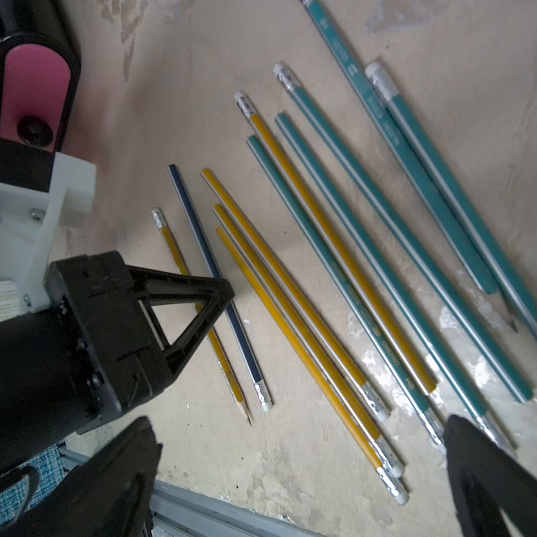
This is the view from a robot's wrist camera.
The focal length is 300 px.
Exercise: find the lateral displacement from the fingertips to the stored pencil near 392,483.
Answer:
Maybe 1.9 in to the right.
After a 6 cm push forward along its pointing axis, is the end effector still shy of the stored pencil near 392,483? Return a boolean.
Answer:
False
